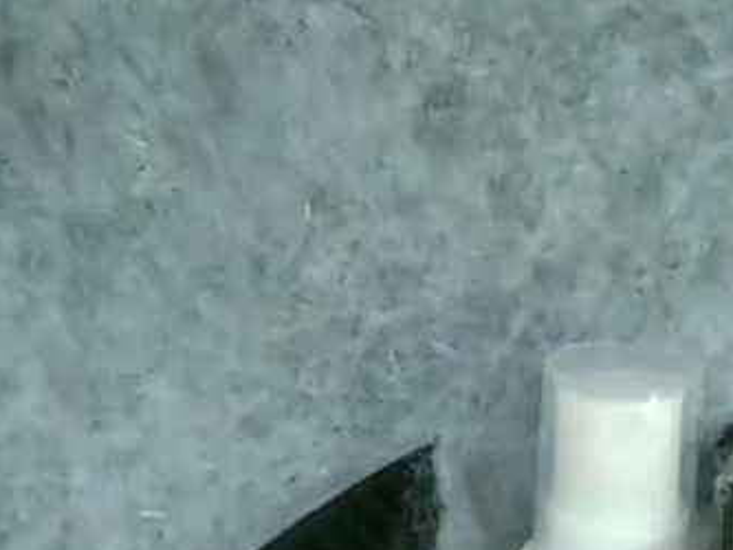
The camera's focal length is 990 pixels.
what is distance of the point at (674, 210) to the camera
approx. 12.3 centimetres
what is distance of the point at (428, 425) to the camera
approx. 13.6 centimetres
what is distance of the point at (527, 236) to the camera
approx. 12.7 centimetres
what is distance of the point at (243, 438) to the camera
approx. 14.0 centimetres
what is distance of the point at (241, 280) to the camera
approx. 13.5 centimetres
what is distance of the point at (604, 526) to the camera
approx. 10.3 centimetres
